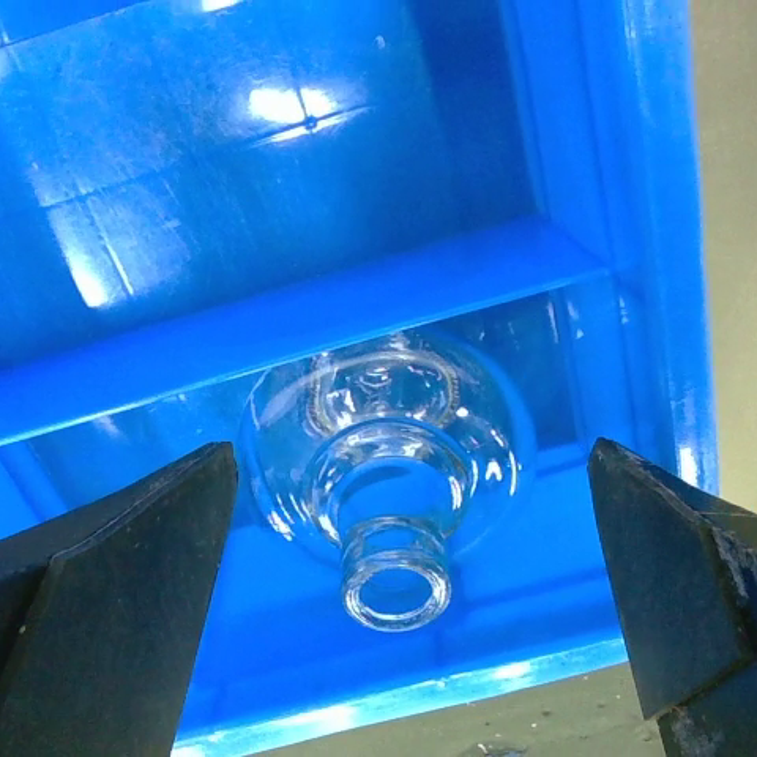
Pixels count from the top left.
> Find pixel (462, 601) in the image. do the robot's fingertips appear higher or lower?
higher
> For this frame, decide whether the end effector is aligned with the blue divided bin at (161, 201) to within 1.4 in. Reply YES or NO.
NO
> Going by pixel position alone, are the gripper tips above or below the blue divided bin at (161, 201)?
below
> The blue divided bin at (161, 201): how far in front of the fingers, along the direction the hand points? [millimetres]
70
